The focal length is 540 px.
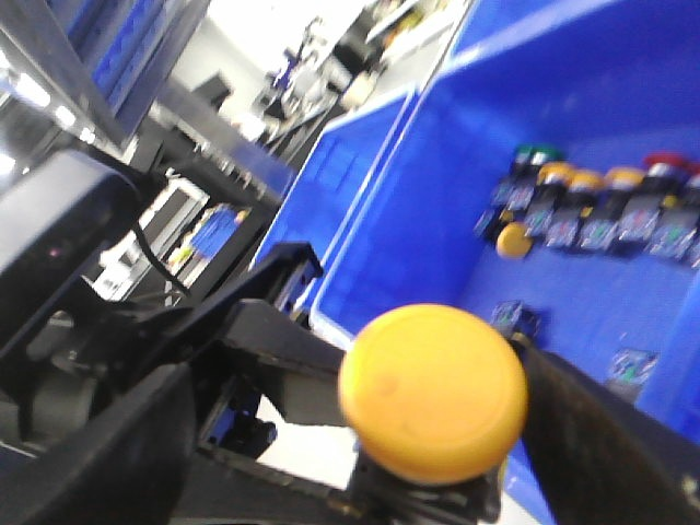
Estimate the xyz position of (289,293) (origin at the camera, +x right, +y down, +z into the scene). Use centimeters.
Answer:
(-2.3, 1.8, 21.8)

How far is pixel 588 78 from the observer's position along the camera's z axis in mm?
476

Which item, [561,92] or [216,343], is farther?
[561,92]

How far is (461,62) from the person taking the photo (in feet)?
1.86

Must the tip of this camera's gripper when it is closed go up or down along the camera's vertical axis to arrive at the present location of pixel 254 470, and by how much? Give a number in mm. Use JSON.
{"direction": "down", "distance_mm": 28}

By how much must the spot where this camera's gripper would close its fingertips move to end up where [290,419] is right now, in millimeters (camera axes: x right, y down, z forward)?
(-23, 29, 77)

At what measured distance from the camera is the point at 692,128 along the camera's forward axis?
468 millimetres

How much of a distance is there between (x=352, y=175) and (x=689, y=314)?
0.85 meters

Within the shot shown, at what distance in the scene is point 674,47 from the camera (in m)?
0.39

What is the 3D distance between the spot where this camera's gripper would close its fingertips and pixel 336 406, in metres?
0.06

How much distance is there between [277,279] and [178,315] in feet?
0.15

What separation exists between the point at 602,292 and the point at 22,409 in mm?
445

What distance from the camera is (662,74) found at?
42.7 cm

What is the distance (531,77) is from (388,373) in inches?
18.98

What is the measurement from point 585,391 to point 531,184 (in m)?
0.52

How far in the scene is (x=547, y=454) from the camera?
0.10m

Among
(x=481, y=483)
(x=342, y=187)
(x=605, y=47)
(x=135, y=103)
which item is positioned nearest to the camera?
(x=481, y=483)

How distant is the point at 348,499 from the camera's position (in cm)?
13.6

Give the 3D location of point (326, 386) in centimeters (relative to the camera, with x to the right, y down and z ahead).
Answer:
(-0.6, 4.1, 16.4)

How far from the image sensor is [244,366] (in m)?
0.18

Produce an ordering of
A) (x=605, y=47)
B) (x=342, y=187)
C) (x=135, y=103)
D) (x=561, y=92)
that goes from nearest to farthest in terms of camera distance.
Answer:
(x=605, y=47) → (x=561, y=92) → (x=135, y=103) → (x=342, y=187)

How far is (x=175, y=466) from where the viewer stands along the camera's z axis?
0.10 m

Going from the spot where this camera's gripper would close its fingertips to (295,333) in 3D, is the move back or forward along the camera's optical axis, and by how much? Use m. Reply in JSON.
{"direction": "forward", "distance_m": 0.061}

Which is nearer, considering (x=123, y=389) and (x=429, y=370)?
(x=429, y=370)

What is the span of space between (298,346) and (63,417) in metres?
0.07

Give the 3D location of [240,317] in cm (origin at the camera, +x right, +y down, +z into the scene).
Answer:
(-3.6, 2.3, 18.3)
